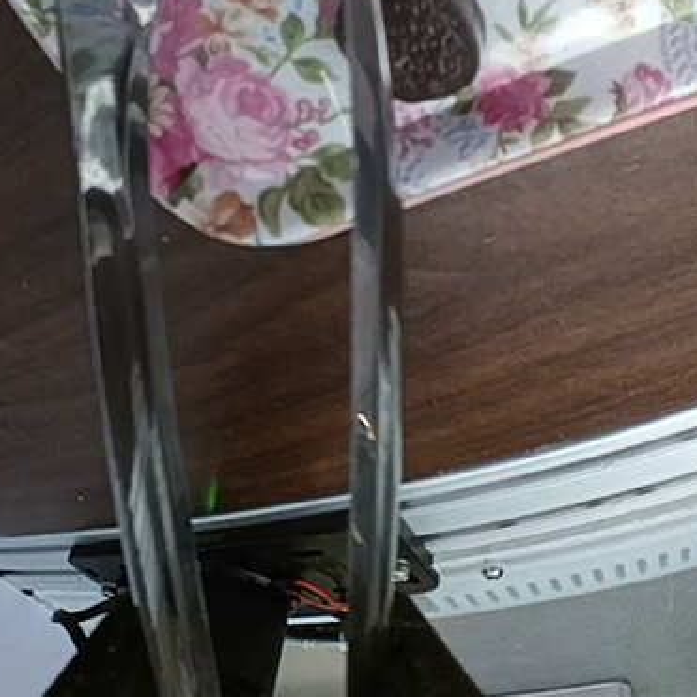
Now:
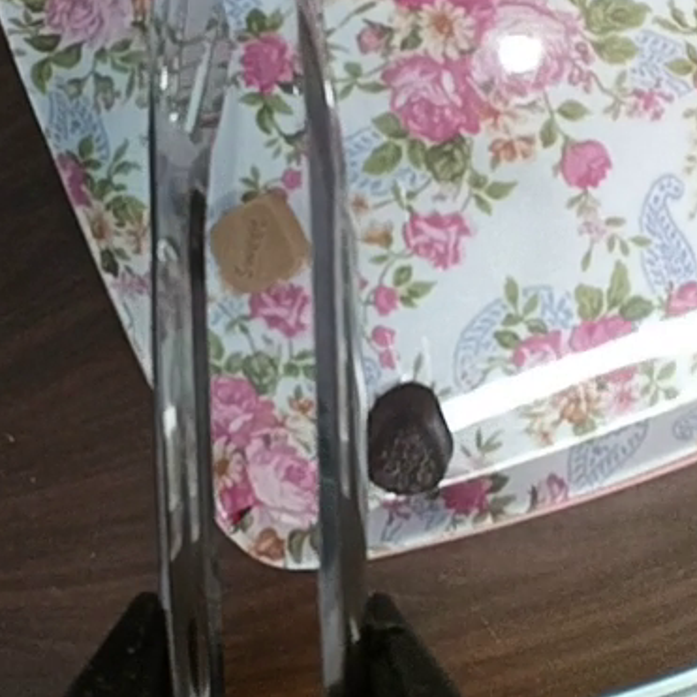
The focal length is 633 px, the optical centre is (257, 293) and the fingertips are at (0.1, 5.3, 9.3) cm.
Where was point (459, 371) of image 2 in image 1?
out of view
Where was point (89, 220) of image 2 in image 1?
out of view
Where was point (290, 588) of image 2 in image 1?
[278, 281]
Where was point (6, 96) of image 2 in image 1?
out of view
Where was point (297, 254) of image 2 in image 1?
out of view
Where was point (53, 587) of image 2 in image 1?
out of view
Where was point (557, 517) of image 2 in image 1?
[645, 140]
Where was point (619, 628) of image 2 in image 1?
out of view
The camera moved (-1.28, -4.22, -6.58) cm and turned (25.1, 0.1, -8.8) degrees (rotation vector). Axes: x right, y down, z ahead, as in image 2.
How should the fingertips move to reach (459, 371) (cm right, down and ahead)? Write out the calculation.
In image 1: out of view, so can't triangulate
Estimated depth ≈ 18.9 cm
Right of the camera ≈ 6.3 cm
Down from the camera ≈ 2.4 cm
Offset = (right, down, depth) − fingertips = (6.3, 2.4, 18.9) − (0.1, 5.3, 9.3) = (6.2, -2.9, 9.6) cm
Between the fingers? no
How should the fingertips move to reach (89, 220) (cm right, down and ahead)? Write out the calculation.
In image 1: out of view, so can't triangulate
Estimated depth ≈ 19.6 cm
Right of the camera ≈ -5.4 cm
Down from the camera ≈ -2.3 cm
Offset = (right, down, depth) − fingertips = (-5.4, -2.3, 19.6) − (0.1, 5.3, 9.3) = (-5.5, -7.6, 10.3) cm
Between the fingers? no
